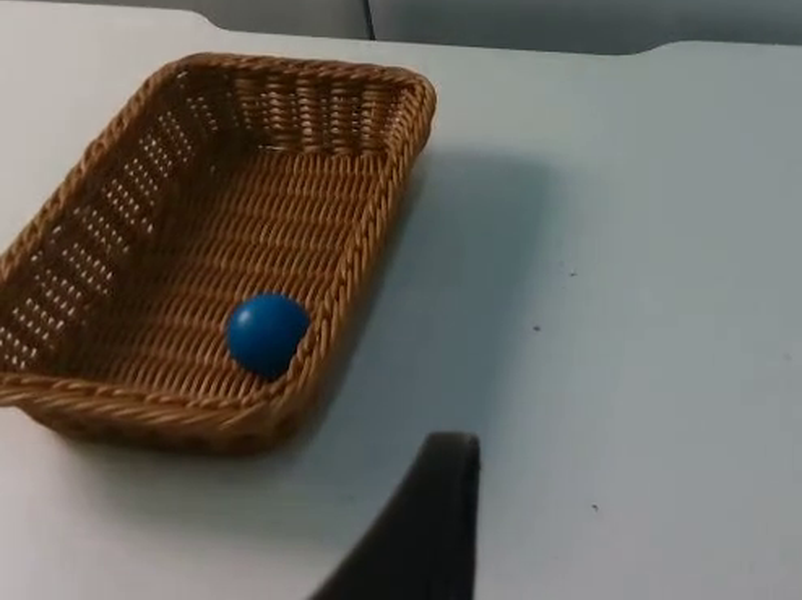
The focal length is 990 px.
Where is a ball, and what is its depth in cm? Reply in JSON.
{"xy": [267, 333], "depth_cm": 49.9}
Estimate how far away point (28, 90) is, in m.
0.764
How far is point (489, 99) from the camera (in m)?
0.724
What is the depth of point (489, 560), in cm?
42.9
